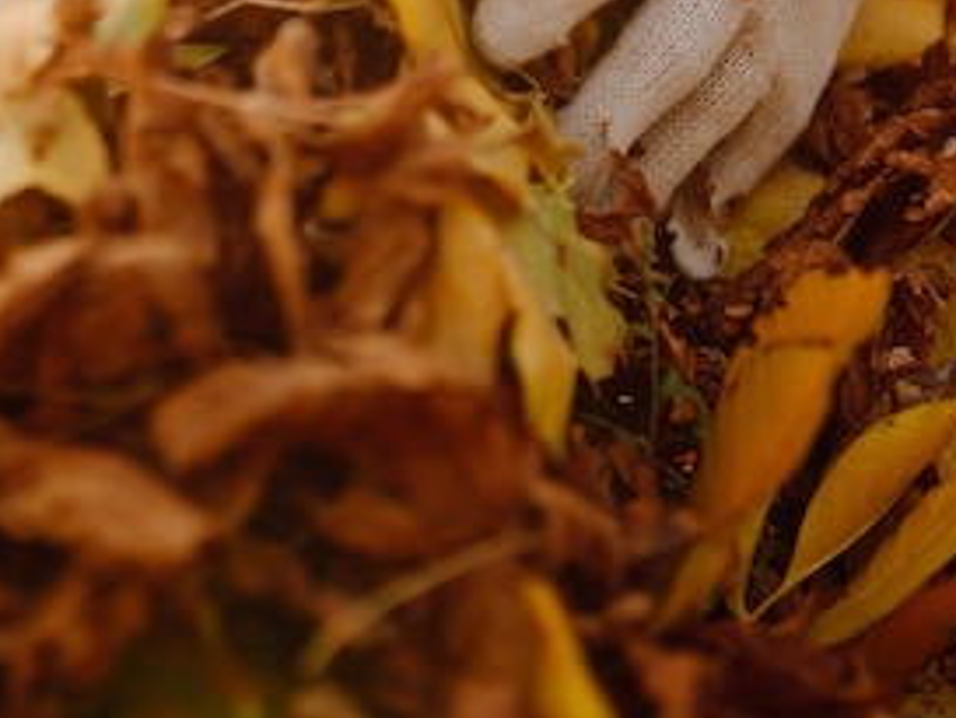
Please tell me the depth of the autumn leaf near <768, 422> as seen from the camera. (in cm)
approx. 62.3 cm

